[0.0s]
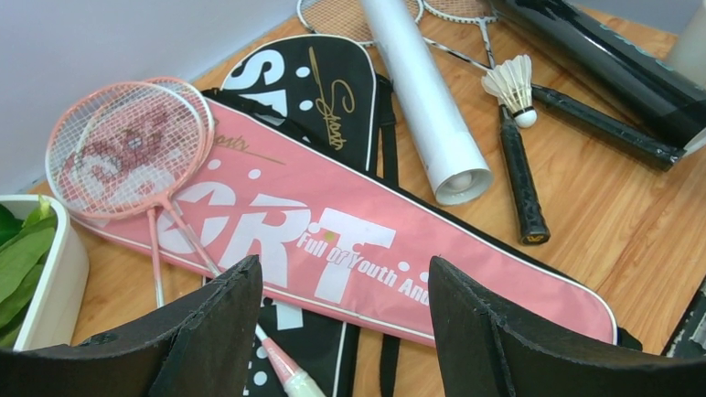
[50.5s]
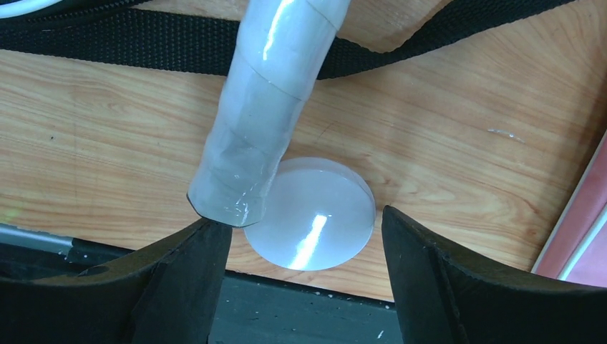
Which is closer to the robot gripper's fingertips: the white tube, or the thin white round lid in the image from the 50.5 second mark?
thin white round lid

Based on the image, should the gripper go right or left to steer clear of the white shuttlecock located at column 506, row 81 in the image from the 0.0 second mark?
left

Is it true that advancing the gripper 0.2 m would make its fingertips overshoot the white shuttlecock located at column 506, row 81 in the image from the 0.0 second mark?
no

